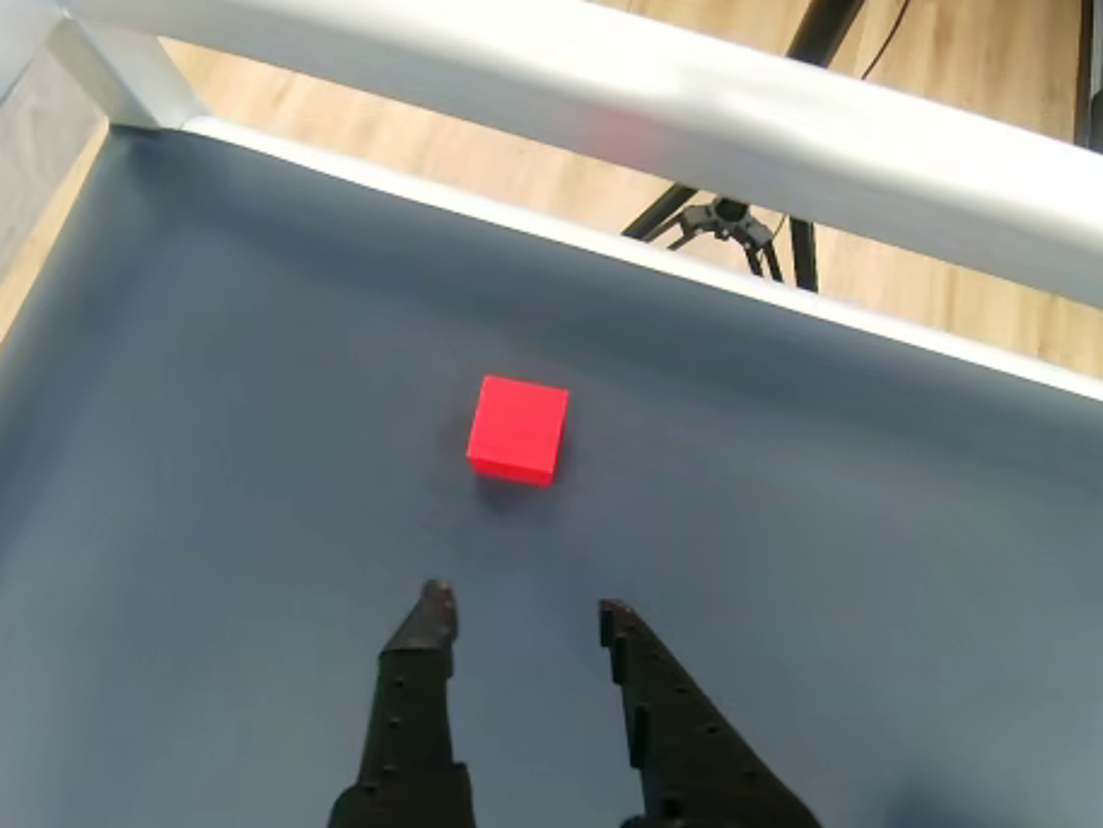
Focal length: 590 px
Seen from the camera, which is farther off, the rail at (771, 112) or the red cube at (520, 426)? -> The red cube
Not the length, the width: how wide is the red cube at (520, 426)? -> 0.032 m
